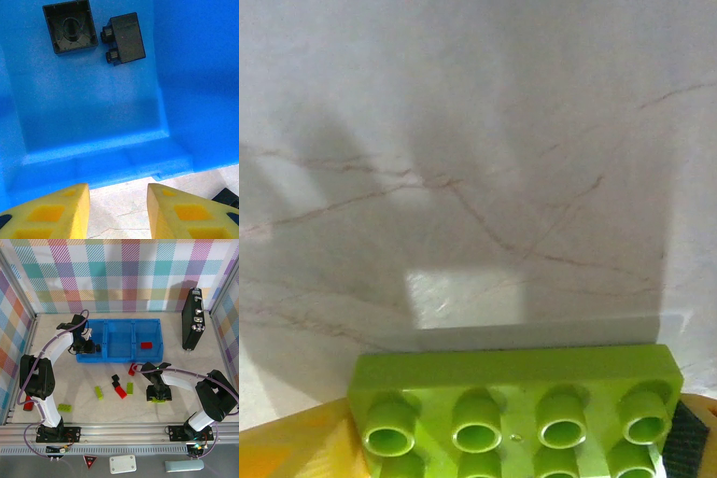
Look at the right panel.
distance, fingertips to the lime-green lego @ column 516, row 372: 1.8 centimetres
